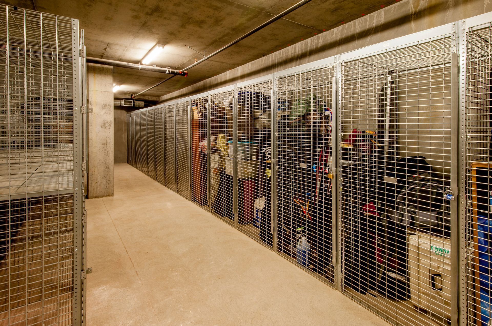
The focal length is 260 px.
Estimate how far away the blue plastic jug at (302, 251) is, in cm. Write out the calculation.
Endpoints: (304, 236), (300, 264)
True size ≈ 31.0 cm
Size in pixels = √((304 − 300)² + (264 − 236)²) = 28 px
Distance from the camera = focal length × true size / size in pixels = 260 × 31.0 / 28 = 287.9 cm
